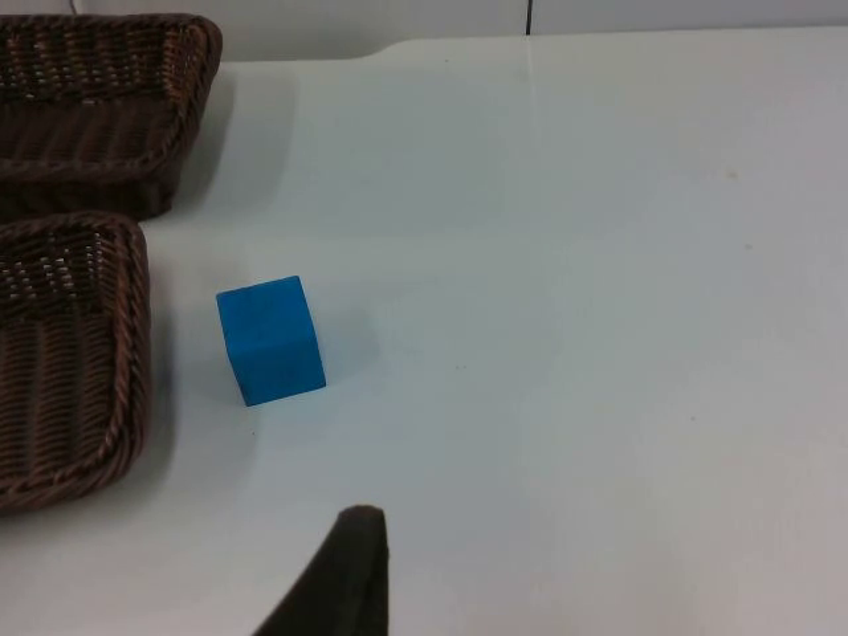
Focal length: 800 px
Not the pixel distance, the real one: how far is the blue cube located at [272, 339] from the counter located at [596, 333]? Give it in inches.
Around 7.8 in
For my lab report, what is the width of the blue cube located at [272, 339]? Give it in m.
Around 0.048 m
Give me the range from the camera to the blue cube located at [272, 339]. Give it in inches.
Around 17.4 in
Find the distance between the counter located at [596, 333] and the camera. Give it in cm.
Around 50.1 cm
